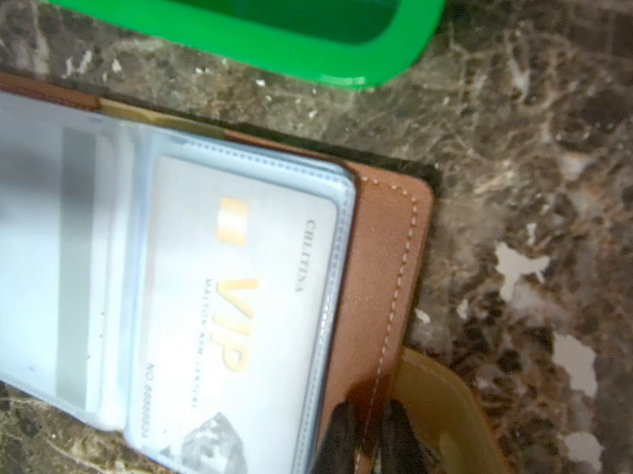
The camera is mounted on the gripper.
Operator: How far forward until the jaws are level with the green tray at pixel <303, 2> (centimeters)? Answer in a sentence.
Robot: Depth-wise, along the approach, the green tray at pixel <303, 2> lies in front of the fingers by 4 cm.
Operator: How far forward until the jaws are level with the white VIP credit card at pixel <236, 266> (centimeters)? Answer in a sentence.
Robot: Depth-wise, along the approach, the white VIP credit card at pixel <236, 266> lies in front of the fingers by 2 cm.
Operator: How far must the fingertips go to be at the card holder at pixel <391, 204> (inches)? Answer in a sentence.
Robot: The gap from the gripper tips to the card holder at pixel <391, 204> is around 2 in.
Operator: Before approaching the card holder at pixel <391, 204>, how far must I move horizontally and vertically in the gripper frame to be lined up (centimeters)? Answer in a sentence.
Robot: To center the card holder at pixel <391, 204> on the tool axis, the gripper moves 1 cm to the right and 5 cm up.
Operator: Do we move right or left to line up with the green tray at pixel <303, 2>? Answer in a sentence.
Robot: Compared with the jaws, the green tray at pixel <303, 2> is off to the left.
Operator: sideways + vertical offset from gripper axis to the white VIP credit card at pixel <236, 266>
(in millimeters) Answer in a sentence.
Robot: The alignment correction needed for the white VIP credit card at pixel <236, 266> in the gripper frame is 33 mm to the left and 34 mm up.
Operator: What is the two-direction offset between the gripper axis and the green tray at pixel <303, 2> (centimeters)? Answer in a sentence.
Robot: Aligning the claw with the green tray at pixel <303, 2> in the gripper frame takes 1 cm to the left and 9 cm up.
